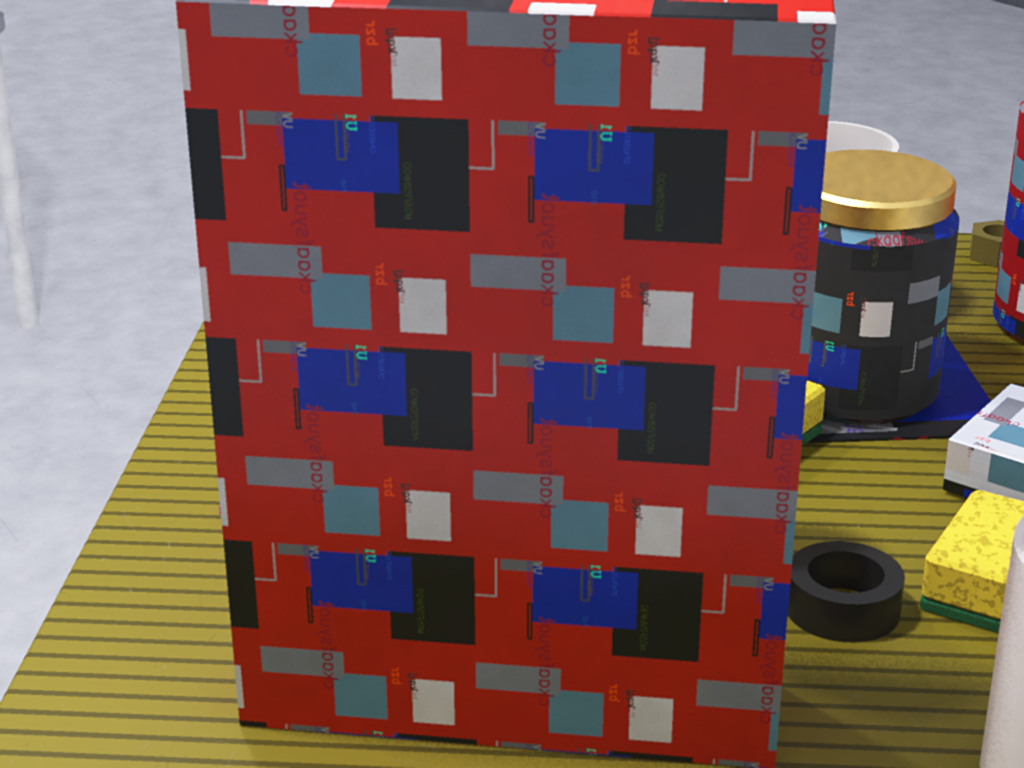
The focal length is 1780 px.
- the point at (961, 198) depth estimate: 120 inches
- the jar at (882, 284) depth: 34 inches
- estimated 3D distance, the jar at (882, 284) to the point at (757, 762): 11 inches
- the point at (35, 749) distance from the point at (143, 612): 4 inches
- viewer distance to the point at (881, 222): 33 inches
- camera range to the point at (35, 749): 26 inches
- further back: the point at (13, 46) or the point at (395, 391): the point at (13, 46)
